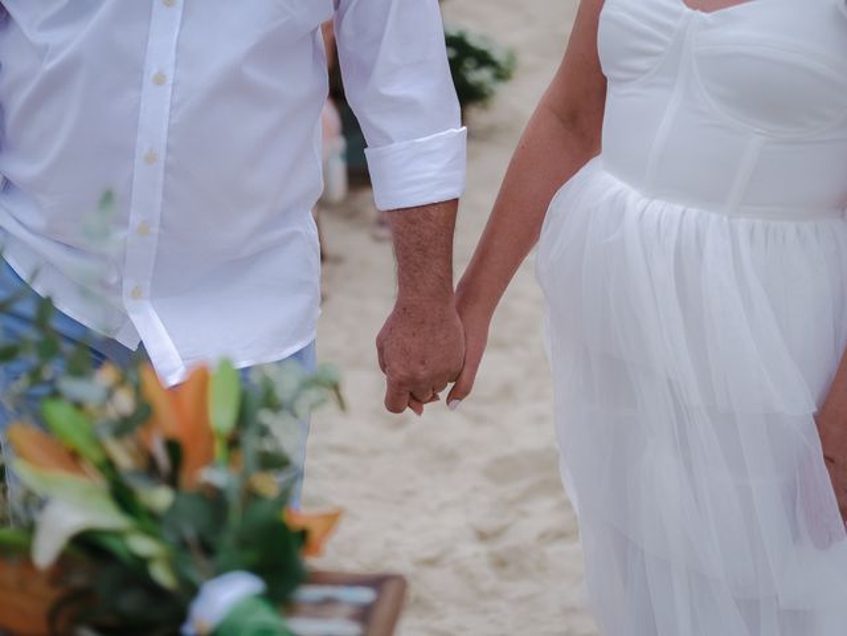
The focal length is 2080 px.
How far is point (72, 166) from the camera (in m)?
2.32
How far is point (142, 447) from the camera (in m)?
1.68
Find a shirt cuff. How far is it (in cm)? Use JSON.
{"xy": [418, 170], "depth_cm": 243.9}
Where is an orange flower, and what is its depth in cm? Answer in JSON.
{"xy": [181, 419], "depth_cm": 170.0}
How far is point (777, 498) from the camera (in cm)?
226.5
